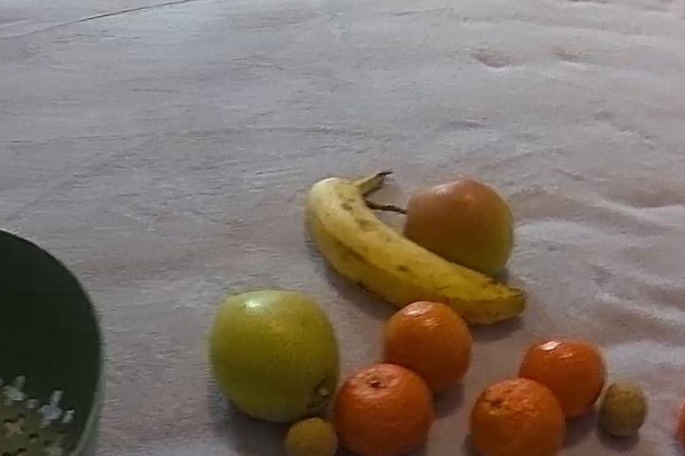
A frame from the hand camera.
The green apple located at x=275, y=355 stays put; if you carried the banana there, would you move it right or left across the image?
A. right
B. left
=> B. left
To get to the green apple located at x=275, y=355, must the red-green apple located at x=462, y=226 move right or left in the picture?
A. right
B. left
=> B. left
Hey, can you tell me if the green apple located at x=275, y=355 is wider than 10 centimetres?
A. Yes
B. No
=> B. No
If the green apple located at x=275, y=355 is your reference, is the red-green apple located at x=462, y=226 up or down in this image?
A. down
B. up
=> B. up
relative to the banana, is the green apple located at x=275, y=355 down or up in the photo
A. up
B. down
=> B. down
